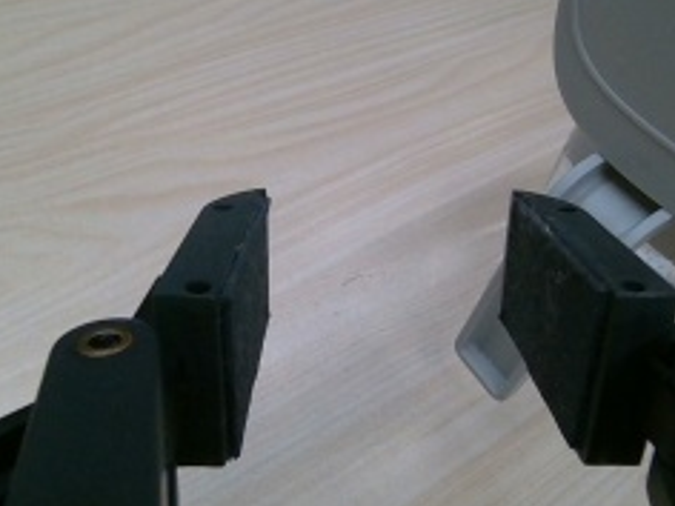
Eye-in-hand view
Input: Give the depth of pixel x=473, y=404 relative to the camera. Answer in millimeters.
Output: It's 200 mm away.
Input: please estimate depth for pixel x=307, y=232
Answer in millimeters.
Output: The depth is 237 mm.
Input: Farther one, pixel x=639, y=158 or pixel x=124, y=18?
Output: Pixel x=124, y=18 is more distant.
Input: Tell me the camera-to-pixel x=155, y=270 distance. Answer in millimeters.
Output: Looks like 217 mm.
